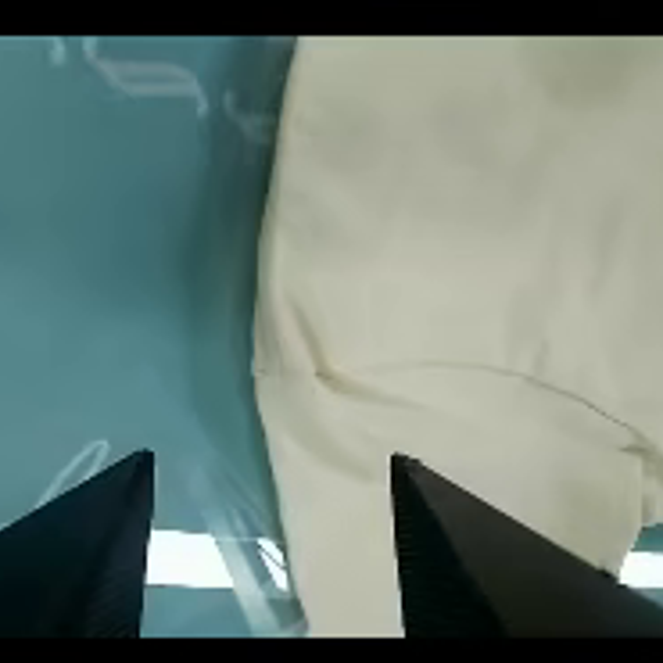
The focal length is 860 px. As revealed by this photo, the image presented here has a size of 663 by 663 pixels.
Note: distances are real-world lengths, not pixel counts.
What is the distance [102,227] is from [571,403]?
194 millimetres

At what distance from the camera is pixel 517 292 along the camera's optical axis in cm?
28.5

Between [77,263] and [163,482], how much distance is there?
6.9 cm

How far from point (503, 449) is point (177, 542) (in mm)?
126

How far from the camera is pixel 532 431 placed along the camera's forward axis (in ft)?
1.035

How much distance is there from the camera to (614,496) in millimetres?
360

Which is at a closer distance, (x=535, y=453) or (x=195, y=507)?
(x=195, y=507)

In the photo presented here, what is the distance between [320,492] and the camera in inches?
10.52

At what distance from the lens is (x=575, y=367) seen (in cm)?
31.3

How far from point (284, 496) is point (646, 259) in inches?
6.19

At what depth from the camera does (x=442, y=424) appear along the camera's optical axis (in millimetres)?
287

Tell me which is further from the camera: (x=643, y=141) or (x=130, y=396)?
(x=643, y=141)

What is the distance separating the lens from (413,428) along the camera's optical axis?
0.917 ft

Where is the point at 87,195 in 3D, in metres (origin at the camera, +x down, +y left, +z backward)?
(-0.031, 0.055, -0.192)

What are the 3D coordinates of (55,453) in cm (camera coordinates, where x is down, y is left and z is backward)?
(3.1, 6.9, -21.2)

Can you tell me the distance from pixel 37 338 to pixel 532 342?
0.551 feet

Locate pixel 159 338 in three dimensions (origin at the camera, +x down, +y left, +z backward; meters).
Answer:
(0.002, 0.044, -0.217)

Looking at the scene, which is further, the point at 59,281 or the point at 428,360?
the point at 428,360

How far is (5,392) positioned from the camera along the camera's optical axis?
0.653 ft

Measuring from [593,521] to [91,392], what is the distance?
0.232 meters

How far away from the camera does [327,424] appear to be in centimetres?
25.8
